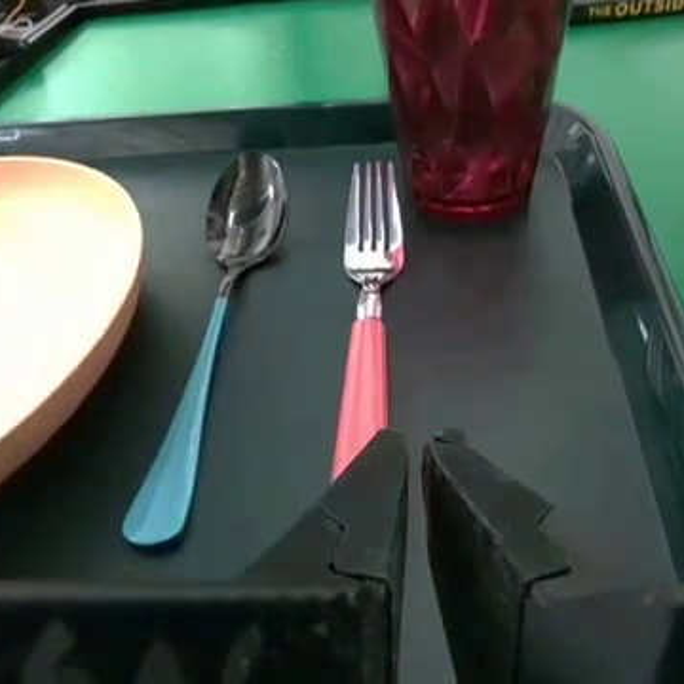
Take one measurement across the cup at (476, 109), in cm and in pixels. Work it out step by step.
Actual size ~ 6.6 cm
Opposite edges: (392, 109), (548, 109)
Size in pixels = 548 - 392 = 156 px
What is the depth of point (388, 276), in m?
0.25
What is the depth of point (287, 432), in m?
0.20
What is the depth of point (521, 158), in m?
0.27
